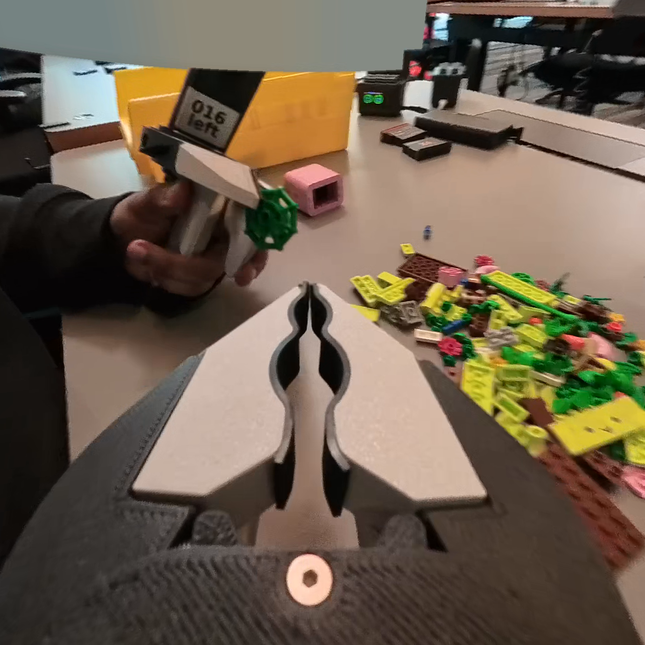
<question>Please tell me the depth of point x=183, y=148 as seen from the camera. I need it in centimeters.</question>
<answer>18.7 centimeters</answer>
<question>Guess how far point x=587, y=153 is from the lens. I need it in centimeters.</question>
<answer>48.5 centimeters</answer>
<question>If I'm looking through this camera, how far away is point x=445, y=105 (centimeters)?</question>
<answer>66.3 centimeters</answer>
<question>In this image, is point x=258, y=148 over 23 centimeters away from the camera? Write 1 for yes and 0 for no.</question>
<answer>1</answer>
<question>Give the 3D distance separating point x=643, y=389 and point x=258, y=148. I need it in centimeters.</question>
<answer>45.2 centimeters</answer>
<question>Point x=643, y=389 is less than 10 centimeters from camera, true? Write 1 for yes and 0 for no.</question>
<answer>0</answer>
